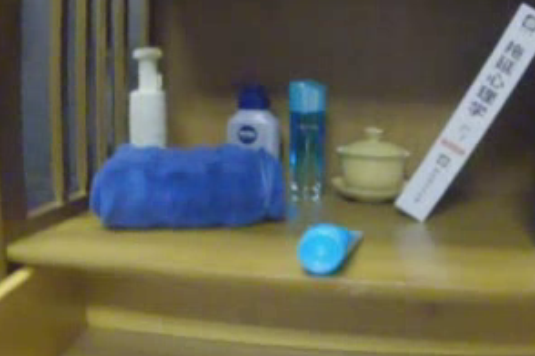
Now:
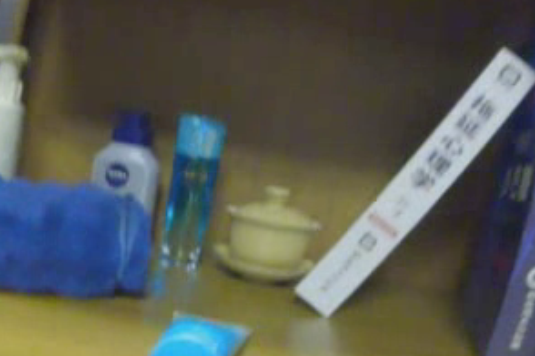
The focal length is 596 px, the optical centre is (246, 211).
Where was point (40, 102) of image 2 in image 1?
[177, 86]
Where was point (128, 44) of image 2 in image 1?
[237, 31]
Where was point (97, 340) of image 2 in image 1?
[262, 246]
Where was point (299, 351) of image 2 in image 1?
[403, 244]
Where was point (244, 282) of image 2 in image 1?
[358, 203]
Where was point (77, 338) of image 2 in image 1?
[248, 247]
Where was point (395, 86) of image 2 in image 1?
[457, 36]
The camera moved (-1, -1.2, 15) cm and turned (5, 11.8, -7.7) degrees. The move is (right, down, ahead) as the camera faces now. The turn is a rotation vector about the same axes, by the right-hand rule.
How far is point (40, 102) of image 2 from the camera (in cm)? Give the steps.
Same point in image 1: (177, 86)
Lens distortion: too large to triangulate
Estimated depth ~ 59.1 cm
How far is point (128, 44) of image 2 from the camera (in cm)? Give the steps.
Same point in image 1: (237, 31)
Lens distortion: too large to triangulate
Estimated depth ~ 58.2 cm
